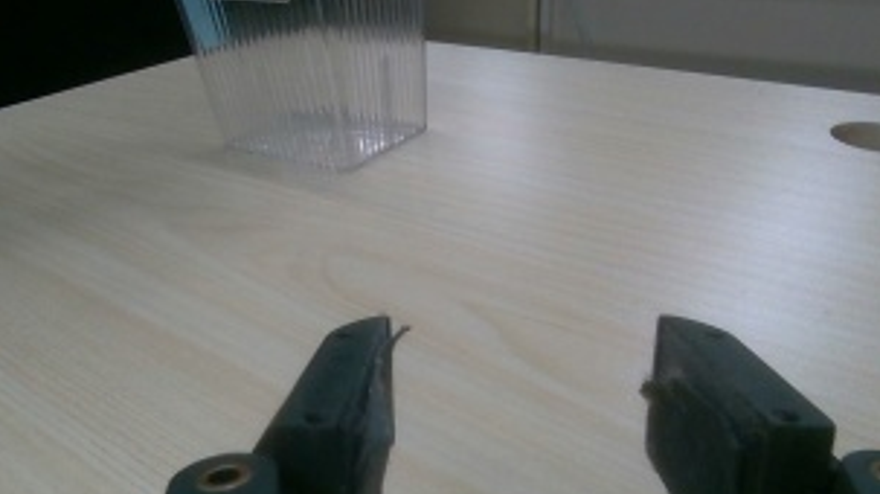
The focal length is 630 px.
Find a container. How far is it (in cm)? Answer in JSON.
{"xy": [306, 39], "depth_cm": 30.0}
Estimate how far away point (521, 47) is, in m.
1.655
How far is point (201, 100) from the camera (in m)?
0.458
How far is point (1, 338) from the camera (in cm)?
23.7
